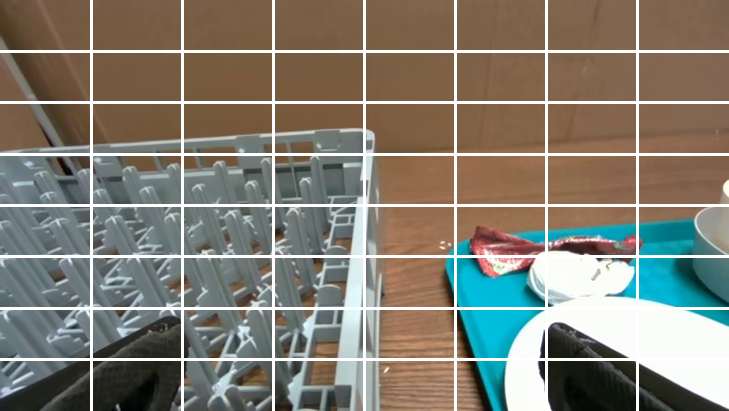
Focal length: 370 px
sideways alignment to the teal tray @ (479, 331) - right by 9 cm
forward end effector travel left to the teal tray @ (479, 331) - 15 cm
